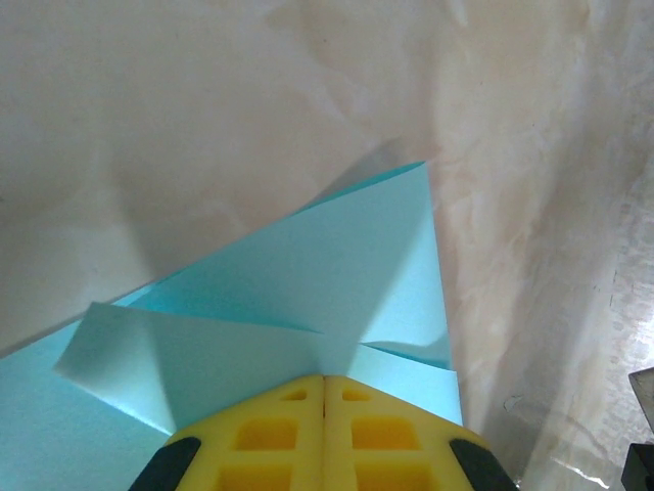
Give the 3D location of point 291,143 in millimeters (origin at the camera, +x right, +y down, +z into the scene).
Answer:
(-6, -21, 81)

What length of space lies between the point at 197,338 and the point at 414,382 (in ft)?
0.223

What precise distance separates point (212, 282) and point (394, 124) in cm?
5.8

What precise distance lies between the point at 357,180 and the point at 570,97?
0.389 ft

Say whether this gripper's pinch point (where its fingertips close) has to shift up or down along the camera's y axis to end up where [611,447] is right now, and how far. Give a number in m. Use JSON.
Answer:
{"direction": "down", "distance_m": 0.105}

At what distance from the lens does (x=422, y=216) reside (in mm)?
106

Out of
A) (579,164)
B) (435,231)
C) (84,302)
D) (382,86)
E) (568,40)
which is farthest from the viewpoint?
(579,164)

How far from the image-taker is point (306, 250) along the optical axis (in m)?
0.085

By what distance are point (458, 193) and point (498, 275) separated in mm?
41

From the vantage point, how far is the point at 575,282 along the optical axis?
0.622ft

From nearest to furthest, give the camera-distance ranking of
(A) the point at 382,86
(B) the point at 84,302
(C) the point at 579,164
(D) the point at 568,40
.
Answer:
(B) the point at 84,302 < (A) the point at 382,86 < (D) the point at 568,40 < (C) the point at 579,164

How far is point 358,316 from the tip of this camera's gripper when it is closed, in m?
0.020

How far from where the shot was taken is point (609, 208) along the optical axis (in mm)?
203

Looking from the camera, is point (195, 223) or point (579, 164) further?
point (579, 164)

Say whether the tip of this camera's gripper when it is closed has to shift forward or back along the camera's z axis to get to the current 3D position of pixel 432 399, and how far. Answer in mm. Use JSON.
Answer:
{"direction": "forward", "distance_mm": 28}

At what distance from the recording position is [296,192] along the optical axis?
83 millimetres

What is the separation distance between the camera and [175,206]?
2.68 inches

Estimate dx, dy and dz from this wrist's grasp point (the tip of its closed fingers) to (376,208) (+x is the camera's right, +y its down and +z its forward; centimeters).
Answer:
(1.3, -4.4, 0.2)

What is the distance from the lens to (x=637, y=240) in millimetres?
243

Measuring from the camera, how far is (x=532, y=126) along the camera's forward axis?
141 millimetres

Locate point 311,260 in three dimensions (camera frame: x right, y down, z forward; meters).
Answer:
(-0.002, 0.002, 0.087)

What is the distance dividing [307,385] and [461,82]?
90 mm

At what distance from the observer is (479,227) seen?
129mm

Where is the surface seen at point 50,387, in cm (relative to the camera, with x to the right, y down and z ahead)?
(-4.1, 2.1, 6.0)

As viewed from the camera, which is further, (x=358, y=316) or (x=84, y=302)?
(x=358, y=316)

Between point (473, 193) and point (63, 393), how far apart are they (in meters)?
0.114

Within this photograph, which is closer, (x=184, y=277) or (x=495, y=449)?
(x=184, y=277)
